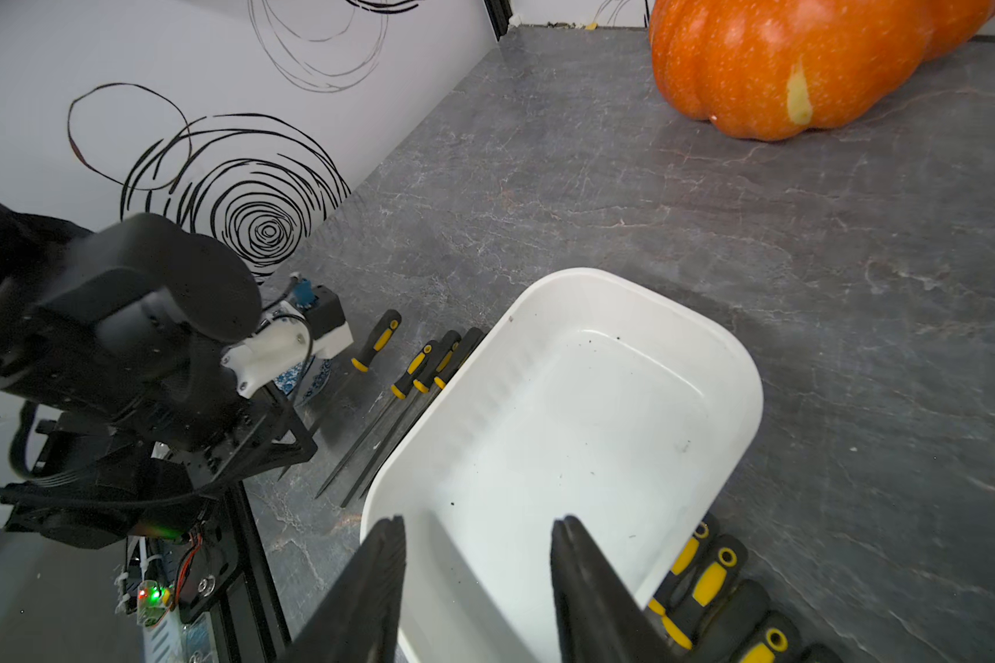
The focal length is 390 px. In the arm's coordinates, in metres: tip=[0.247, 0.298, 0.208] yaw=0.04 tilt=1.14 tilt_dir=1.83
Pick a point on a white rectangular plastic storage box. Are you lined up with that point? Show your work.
White rectangular plastic storage box: at (597, 415)
Spot straight below the gripper: (610, 585)
Error right in the picture ≈ 0.010 m (measured parallel to the ground, though from here the point appears left of the landing spot)
Error up in the picture ≈ 0.100 m
Picture right, in the arm's axes = (cos(yaw), sin(yaw)) = (cos(0.04), sin(0.04)) = (0.999, 0.040)
Picture up, in the arm's axes = (-sin(yaw), cos(yaw)) = (-0.040, 0.999)
Move = error right * picture right + error up * picture up = 0.010 * (0.999, 0.040) + 0.100 * (-0.040, 0.999) = (0.006, 0.100) m
Goal = tip + move = (0.247, 0.298) + (0.006, 0.100) = (0.253, 0.398) m
Distance to move = sqrt(0.006^2 + 0.100^2) = 0.100 m
Lined up (within 0.02 m)? 0.100 >= 0.02, so no
